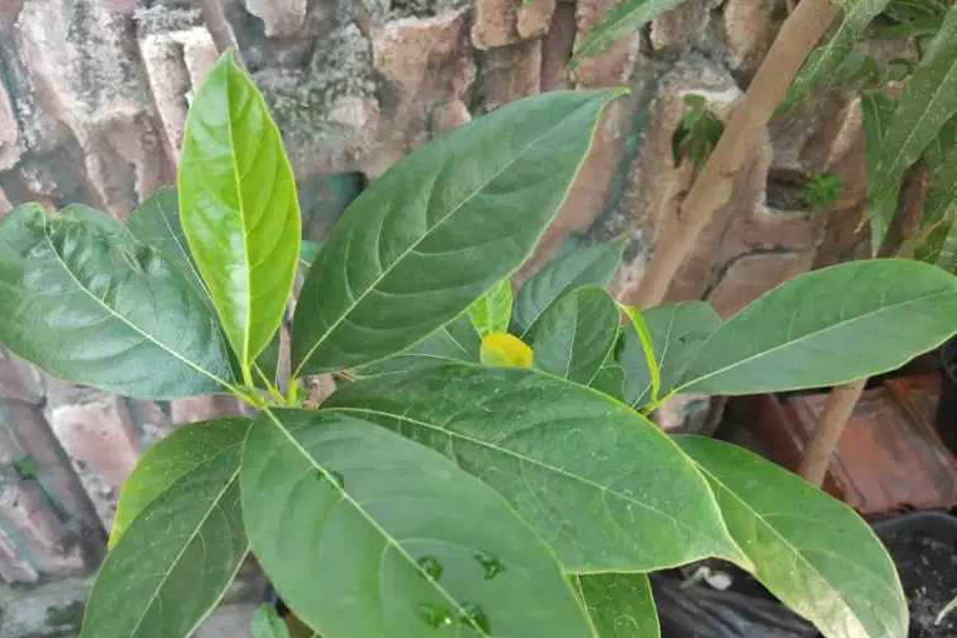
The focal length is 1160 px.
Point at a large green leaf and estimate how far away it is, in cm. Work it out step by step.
Pixel: (557, 463)
Opposite edges: (343, 388), (741, 557)
Apparent span = √((741 − 343)² + (557 − 388)²) = 432 px
Real span ≈ 21.7 cm
Distance = focal length × real span / apparent span = 1160 × 21.7 / 432 = 58.3 cm
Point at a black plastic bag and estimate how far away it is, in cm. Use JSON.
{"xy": [731, 637], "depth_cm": 123.7}
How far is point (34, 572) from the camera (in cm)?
145.9
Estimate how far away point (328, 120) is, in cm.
108.6
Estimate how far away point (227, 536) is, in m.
0.630
